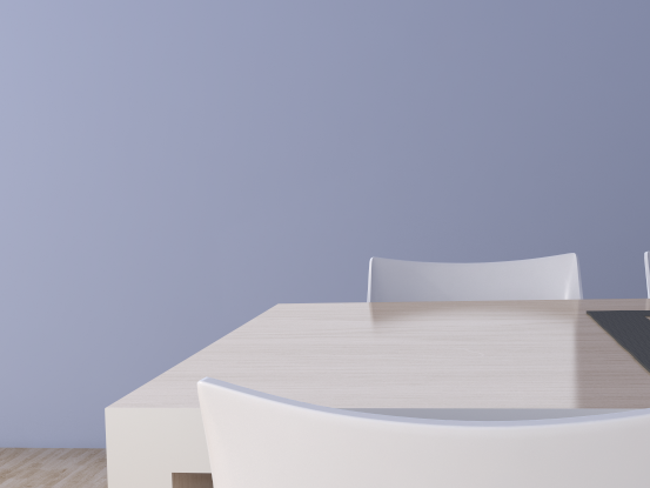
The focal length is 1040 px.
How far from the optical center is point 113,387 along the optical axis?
12.8 feet

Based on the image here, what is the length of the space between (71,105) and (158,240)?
60 cm

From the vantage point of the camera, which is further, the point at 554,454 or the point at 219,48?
the point at 219,48

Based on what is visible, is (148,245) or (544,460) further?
(148,245)

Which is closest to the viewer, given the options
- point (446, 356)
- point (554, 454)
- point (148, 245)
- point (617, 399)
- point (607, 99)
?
point (554, 454)

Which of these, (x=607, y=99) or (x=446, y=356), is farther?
(x=607, y=99)

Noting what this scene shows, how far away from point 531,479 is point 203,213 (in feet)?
10.4

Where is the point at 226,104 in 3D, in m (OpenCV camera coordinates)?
(-0.36, -0.51, 3.79)

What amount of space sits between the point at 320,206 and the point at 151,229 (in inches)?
25.2

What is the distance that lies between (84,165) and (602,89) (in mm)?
1886

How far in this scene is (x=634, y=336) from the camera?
1.45 meters

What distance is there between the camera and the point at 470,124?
3.67 metres

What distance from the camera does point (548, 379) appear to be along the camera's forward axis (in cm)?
116

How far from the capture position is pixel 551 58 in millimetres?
3629

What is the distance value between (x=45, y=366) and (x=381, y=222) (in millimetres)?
1389

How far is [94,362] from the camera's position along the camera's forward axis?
3907mm

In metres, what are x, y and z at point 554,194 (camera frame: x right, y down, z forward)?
(0.80, -0.17, 3.65)

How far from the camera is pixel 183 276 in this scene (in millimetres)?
3844

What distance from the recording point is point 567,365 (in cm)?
125

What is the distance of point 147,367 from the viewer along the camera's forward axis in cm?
388

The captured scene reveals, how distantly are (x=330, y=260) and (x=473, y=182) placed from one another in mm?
577

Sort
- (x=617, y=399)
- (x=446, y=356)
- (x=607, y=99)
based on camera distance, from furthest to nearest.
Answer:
(x=607, y=99)
(x=446, y=356)
(x=617, y=399)

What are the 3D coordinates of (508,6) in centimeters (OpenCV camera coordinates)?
(64, -82, 364)
